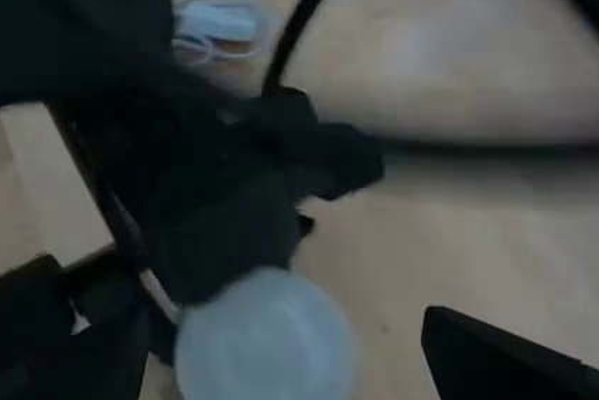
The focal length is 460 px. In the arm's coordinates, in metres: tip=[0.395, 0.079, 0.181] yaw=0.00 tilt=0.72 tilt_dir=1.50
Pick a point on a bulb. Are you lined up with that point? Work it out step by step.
Bulb: pixel (266, 358)
Going straight down, the gripper lands at: (241, 378)
Error right in the image ≈ -0.002 m
Error up in the image ≈ -0.005 m (measured in the arm's xy plane; from this camera angle, the point appears above the landing spot)
Image right, in the arm's axes = (cos(yaw), sin(yaw)) = (cos(0.00), sin(0.00)) = (1.000, 0.000)
Image up, in the arm's axes = (-sin(yaw), cos(yaw)) = (0.000, 1.000)
Move = error right * image right + error up * image up = -0.002 * (1.000, 0.000) + (-0.005) * (0.000, 1.000) = (-0.002, -0.005) m
Target = tip + move = (0.395, 0.079) + (-0.002, -0.005) = (0.393, 0.074) m
Distance to move = sqrt((-0.002)^2 + (-0.005)^2) = 0.005 m
Lined up (within 0.02 m)? 0.005 < 0.02, so yes
